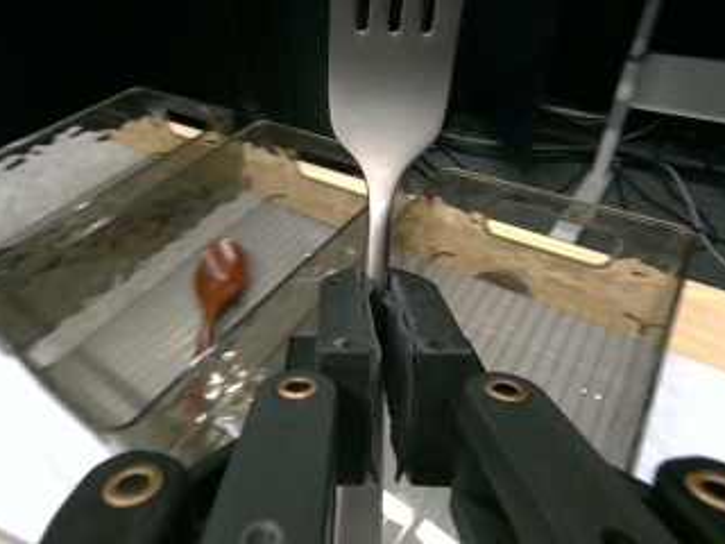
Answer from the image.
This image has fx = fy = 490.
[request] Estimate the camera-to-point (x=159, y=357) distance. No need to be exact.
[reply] Around 1 ft.
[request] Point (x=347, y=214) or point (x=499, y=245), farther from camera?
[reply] The farther one is point (x=347, y=214).
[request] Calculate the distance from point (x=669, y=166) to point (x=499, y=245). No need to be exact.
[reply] Roughly 5 ft in a straight line.
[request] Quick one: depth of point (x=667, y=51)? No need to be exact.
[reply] It's about 5 ft away.
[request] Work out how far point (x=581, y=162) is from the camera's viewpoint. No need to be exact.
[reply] Approximately 5 ft.
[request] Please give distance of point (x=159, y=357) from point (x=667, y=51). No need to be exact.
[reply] 6 ft or so.
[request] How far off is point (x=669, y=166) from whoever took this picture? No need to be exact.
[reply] Approximately 5 ft.
